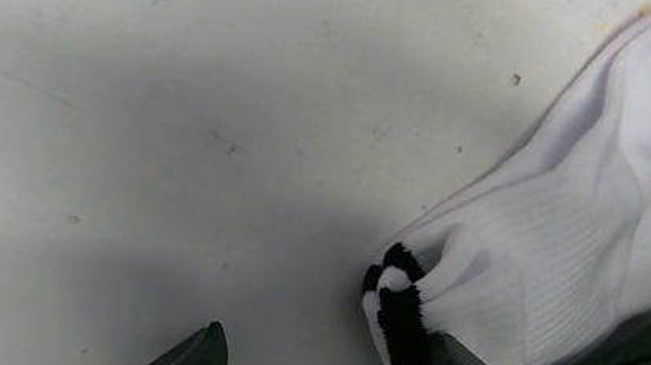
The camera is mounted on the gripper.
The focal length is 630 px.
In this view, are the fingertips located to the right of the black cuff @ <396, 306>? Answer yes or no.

no

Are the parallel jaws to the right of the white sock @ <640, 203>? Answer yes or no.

no

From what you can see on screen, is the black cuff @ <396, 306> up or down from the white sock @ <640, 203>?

down

